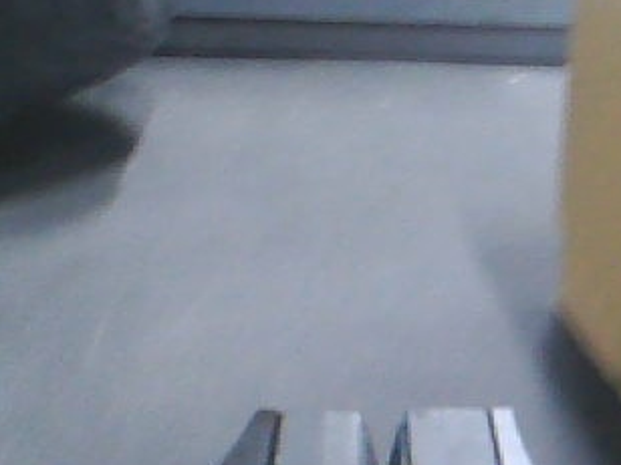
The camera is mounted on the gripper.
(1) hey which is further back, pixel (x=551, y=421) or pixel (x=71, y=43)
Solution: pixel (x=71, y=43)
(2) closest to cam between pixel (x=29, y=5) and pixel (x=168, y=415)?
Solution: pixel (x=168, y=415)
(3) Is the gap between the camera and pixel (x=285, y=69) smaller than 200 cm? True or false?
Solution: true
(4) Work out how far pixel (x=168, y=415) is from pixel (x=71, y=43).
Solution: about 29.9 cm
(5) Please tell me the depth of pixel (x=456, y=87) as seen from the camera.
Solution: about 101.0 cm
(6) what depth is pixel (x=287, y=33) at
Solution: about 112.1 cm
